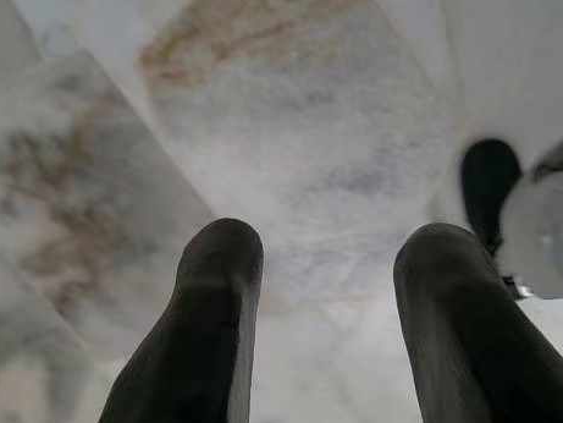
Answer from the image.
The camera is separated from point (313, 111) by 61.3 cm.
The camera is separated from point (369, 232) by 63.6 cm.
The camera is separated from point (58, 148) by 69.4 cm.
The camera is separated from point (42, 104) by 68.4 cm.
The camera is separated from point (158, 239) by 69.6 cm.
